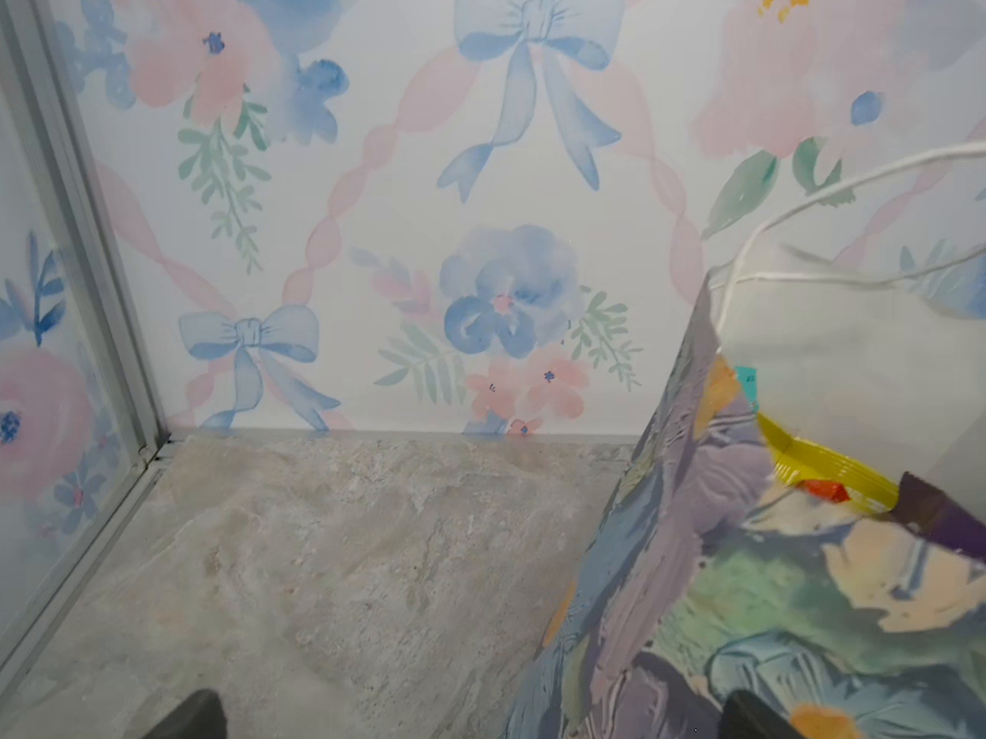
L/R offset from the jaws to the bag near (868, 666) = right 9.1 cm
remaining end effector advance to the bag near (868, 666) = 1.9 cm
